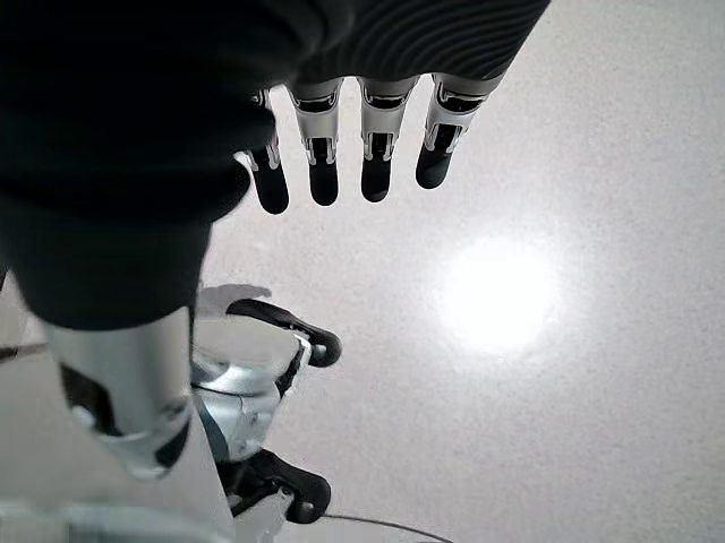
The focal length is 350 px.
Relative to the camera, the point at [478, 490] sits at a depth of 23 inches.
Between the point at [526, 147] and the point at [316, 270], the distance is 17 inches.
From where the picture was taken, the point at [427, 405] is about 24 inches away.
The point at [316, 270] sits 25 inches from the camera.
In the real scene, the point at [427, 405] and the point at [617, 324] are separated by 14 inches, point to point.
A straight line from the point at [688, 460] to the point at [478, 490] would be 13 inches long.
